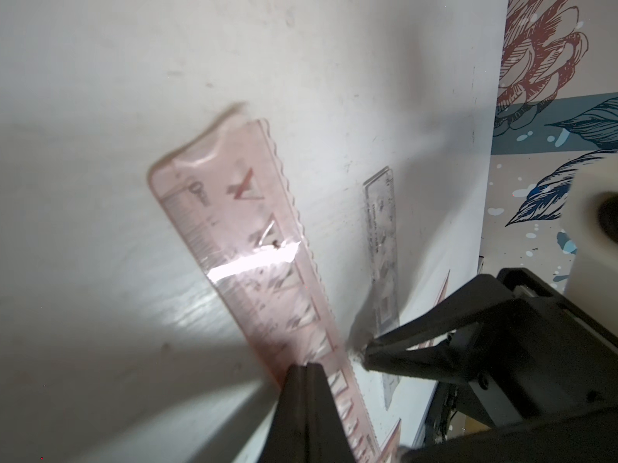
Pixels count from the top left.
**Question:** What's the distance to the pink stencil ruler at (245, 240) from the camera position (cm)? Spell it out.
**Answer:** seven centimetres

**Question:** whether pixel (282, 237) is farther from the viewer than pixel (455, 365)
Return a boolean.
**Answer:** false

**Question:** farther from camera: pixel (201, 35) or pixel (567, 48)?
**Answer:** pixel (567, 48)

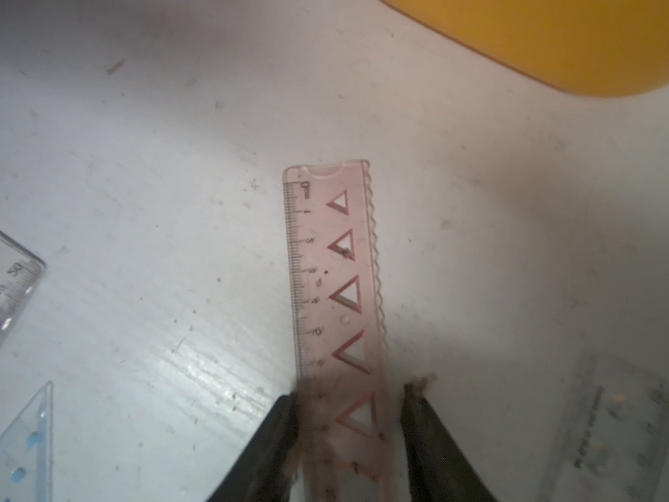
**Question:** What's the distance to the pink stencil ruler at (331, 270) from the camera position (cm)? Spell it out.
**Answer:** nine centimetres

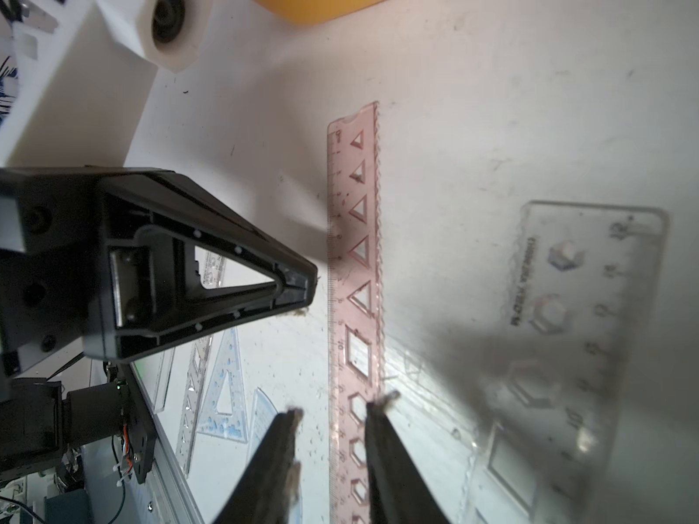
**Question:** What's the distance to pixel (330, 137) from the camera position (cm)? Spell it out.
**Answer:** fifteen centimetres

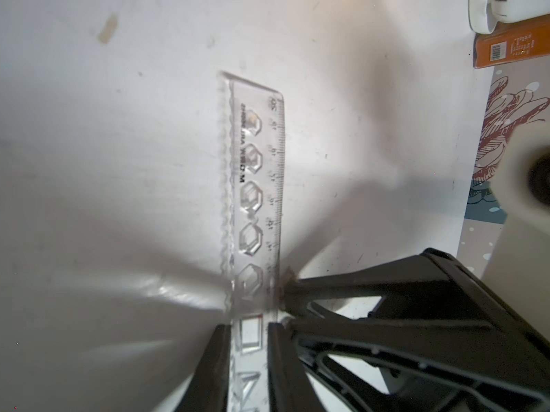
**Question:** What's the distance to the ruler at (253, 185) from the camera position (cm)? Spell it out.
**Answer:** nine centimetres

